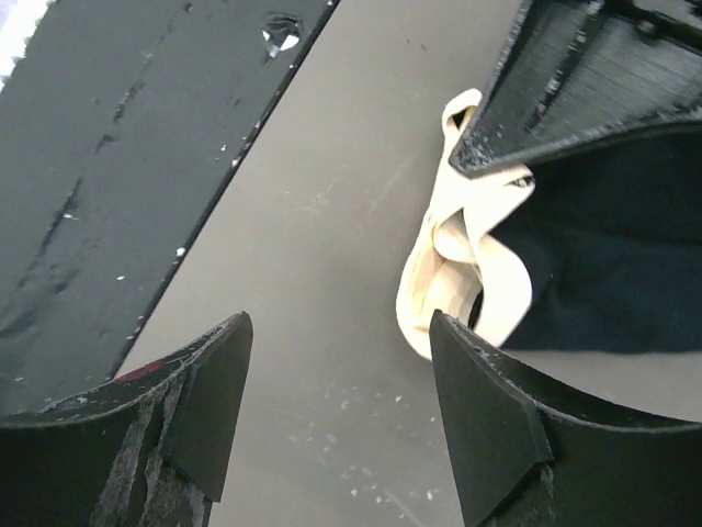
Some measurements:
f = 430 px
- Tell me the distance from the viewpoint to the spot at (x=505, y=146). [millimetres]
= 172
- Checking: how far is the spot at (x=319, y=195) from my camera right now (millimetres)?
= 222
- Give the depth of the spot at (x=422, y=79) relative to the camera. [millimetres]
= 221
- quick check: the spot at (x=479, y=219) or the spot at (x=114, y=270) closer to cam?
= spot at (x=479, y=219)
- camera to the spot at (x=278, y=373) distance pls
[millimetres]
= 226
- Guess how far the spot at (x=298, y=243) is from the lens. [millimetres]
= 223
- Any idea how far the spot at (x=298, y=243) is from the spot at (x=319, y=195) (millimetres)?
= 27
